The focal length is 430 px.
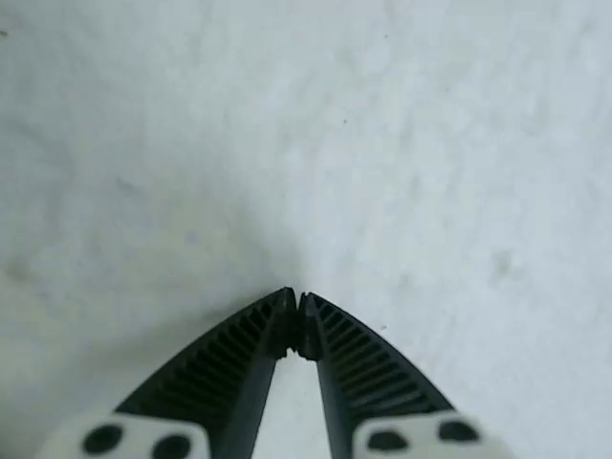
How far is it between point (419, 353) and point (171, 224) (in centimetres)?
8.9

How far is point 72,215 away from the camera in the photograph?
0.380 ft

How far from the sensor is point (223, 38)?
4.71 inches

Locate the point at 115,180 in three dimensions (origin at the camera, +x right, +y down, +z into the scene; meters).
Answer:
(-0.055, -0.013, 0.117)

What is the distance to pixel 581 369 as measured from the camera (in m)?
0.159

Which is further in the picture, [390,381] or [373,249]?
[373,249]

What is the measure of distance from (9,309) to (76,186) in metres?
0.037

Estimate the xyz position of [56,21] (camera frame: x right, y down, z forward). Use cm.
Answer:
(-6.7, -5.4, 11.1)

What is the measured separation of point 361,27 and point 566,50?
7.0 cm

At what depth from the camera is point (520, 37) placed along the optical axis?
0.138 metres

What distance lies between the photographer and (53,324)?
0.384 ft

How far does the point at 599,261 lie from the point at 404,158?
0.084 metres

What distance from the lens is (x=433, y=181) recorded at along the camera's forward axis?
0.136 m

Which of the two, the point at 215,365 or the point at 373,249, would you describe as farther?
the point at 373,249

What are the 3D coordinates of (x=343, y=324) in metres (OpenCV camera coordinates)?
(0.007, 0.023, 0.106)

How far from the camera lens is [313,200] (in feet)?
0.422

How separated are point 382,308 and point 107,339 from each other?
0.267 ft

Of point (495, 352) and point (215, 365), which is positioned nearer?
point (215, 365)

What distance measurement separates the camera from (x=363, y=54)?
12.8cm

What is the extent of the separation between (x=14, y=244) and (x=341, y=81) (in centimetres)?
10.0

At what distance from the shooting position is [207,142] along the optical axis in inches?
4.77
